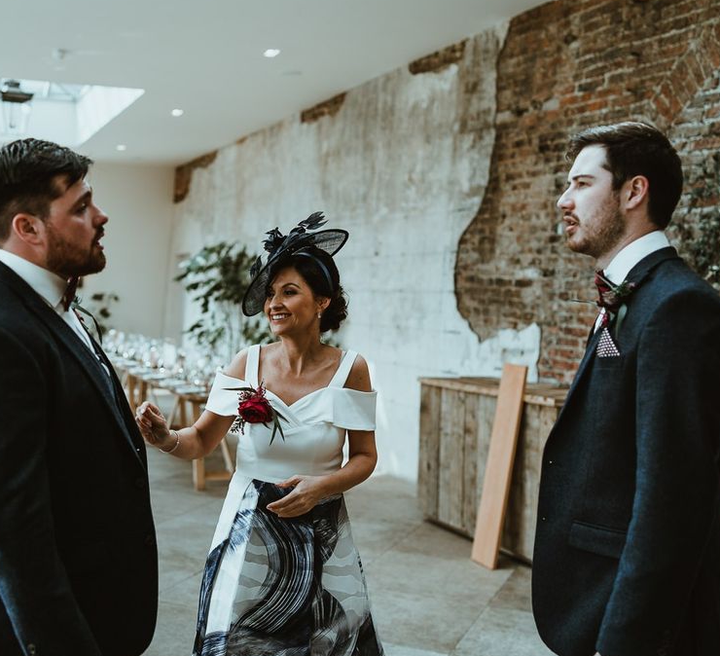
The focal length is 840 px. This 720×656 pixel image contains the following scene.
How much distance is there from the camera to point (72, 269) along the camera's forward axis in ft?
5.86

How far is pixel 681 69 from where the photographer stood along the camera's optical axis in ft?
16.5

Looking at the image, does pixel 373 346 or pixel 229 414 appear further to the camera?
pixel 373 346

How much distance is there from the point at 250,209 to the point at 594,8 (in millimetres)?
6621

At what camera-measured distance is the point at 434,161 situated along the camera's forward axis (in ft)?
23.9

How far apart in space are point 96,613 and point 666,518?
1.16 meters

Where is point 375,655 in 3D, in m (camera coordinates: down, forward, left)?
(0.97, 2.47, -0.04)

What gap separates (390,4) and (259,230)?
537cm

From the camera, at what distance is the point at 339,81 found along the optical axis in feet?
27.8

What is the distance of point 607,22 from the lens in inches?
220

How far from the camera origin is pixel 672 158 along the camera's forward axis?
5.87ft

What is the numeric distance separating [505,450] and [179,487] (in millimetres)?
3049

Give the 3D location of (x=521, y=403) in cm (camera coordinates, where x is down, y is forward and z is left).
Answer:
(45, 502, -97)

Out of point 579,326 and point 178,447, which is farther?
point 579,326

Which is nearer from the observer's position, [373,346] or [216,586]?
[216,586]

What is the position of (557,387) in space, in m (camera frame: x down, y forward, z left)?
(0.39, 5.45, -1.29)

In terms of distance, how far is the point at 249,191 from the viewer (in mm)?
11607

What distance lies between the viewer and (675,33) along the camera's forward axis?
201 inches

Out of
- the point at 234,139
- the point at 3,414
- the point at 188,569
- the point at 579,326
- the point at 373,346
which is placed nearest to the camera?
the point at 3,414

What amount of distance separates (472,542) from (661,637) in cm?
408

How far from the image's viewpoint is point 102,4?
6282 mm

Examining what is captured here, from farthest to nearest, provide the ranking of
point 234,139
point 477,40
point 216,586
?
point 234,139 → point 477,40 → point 216,586

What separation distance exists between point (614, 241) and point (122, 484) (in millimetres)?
1175
